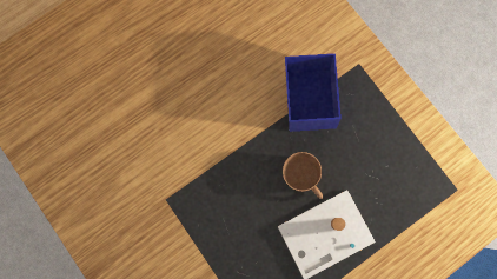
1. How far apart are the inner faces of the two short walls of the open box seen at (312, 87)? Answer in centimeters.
14.2
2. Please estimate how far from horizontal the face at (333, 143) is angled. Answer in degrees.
0
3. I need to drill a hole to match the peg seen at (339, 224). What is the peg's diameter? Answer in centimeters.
2.8
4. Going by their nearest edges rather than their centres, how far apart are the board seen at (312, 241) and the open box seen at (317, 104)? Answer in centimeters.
15.0
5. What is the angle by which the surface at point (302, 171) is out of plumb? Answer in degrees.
90
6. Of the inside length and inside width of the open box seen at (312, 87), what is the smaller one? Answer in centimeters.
10.5
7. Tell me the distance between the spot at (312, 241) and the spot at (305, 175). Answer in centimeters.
15.2
